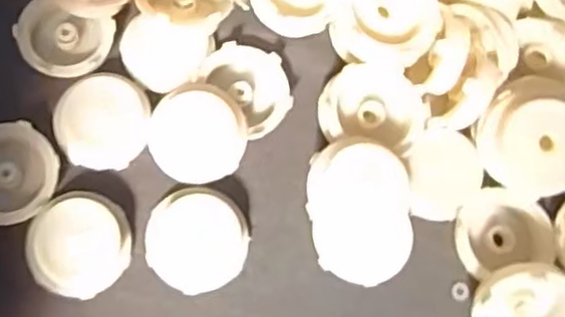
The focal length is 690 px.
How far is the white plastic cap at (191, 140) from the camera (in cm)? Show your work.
Opposite edges: (197, 82), (197, 185)
True size ≈ 5.8 cm
Size in pixels = 185 − 82 = 103 px
Distance from the camera = focal length × true size / size in pixels = 690 × 5.8 / 103 = 38.9 cm
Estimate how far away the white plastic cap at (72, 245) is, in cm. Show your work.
Opposite edges: (78, 191), (78, 300)
True size ≈ 5.8 cm
Size in pixels = 300 − 191 = 109 px
Distance from the camera = focal length × true size / size in pixels = 690 × 5.8 / 109 = 36.7 cm
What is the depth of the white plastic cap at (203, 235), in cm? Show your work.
Opposite edges: (196, 187), (196, 295)
True size ≈ 5.9 cm
Size in pixels = 295 − 187 = 108 px
Distance from the camera = focal length × true size / size in pixels = 690 × 5.9 / 108 = 37.7 cm
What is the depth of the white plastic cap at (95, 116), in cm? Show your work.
Opposite edges: (101, 73), (101, 171)
True size ≈ 5.5 cm
Size in pixels = 171 − 73 = 98 px
Distance from the camera = focal length × true size / size in pixels = 690 × 5.5 / 98 = 38.7 cm
